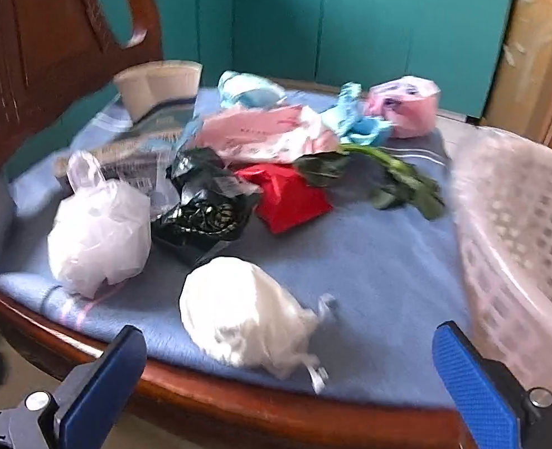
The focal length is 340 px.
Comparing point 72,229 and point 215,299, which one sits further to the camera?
point 72,229

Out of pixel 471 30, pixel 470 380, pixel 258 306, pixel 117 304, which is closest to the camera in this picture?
pixel 470 380

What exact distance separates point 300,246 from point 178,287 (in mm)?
92

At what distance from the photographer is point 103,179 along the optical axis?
24.5 centimetres

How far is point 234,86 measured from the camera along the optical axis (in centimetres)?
37.3

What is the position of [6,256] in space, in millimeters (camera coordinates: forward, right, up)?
(223, -228, -26)

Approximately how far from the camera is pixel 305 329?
0.155 metres

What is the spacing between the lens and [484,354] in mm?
217

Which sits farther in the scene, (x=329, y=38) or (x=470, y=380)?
(x=329, y=38)

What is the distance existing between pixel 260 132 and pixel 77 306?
0.210 m

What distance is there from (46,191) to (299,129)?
0.885ft

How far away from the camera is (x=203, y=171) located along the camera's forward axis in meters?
0.212

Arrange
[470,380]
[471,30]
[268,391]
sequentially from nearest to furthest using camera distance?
[470,380], [268,391], [471,30]

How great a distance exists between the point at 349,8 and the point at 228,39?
23.77 inches

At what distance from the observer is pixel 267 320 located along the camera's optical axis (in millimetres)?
141

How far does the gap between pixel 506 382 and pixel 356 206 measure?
0.224 m

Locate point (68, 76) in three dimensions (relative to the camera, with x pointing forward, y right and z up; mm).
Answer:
(309, -234, 165)

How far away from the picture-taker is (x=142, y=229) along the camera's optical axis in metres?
0.202

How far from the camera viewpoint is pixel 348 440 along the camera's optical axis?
154 mm

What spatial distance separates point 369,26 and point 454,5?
16.67 inches

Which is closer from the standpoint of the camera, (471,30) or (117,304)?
(117,304)

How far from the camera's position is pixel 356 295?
21.6cm

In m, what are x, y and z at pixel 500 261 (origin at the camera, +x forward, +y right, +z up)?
(0.174, 0.135, -0.022)
